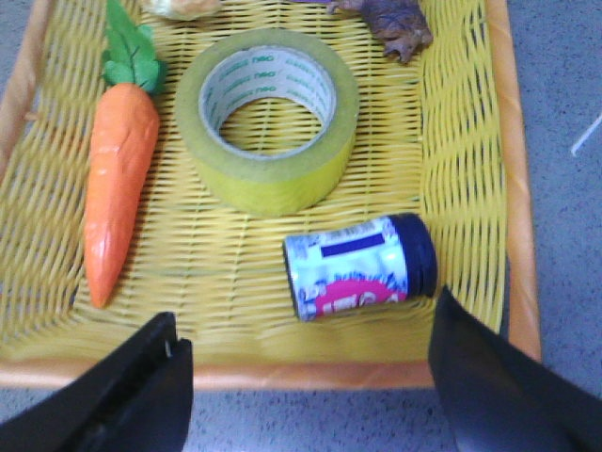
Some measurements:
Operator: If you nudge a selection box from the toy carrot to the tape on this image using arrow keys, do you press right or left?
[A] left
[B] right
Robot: [B] right
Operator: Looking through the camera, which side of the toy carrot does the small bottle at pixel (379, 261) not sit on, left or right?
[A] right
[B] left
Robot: [B] left
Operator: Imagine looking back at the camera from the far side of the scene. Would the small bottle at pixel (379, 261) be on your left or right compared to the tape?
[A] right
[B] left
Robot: [B] left
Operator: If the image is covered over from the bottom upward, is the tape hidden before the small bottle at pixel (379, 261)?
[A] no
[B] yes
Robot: [A] no
